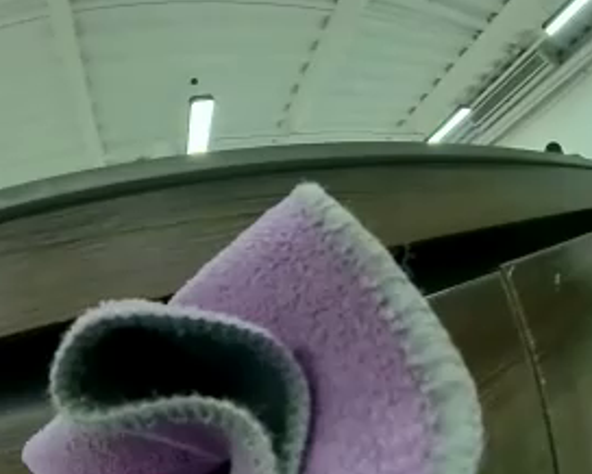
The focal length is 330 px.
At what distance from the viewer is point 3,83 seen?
1744 mm

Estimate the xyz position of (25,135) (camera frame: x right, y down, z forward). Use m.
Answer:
(-2.197, -0.950, 2.211)

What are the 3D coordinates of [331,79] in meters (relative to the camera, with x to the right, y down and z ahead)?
(0.371, -1.555, 3.211)

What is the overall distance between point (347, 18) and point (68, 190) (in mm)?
2875

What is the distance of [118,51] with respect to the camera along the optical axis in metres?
2.05

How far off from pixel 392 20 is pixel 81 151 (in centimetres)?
300.4

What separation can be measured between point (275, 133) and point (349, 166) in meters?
3.68

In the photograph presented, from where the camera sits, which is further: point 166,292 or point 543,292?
point 543,292

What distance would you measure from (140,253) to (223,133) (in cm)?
349.2

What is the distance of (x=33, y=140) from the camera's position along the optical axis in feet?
7.54

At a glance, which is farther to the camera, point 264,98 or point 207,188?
point 264,98

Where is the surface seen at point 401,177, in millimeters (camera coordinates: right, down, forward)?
(62, -36, 195)

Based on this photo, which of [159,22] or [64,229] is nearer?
[64,229]

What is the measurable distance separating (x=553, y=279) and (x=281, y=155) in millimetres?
230

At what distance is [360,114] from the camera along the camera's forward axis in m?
3.90

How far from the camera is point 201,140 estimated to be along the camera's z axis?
2782 mm

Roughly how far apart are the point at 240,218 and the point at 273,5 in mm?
2711

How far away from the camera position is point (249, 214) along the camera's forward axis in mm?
146

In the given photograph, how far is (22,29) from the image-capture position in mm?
1533

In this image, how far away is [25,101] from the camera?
6.430 ft

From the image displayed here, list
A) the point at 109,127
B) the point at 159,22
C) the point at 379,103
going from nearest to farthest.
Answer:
the point at 159,22, the point at 109,127, the point at 379,103

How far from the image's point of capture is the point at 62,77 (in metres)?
1.99

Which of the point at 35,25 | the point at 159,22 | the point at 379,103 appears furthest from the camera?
the point at 379,103
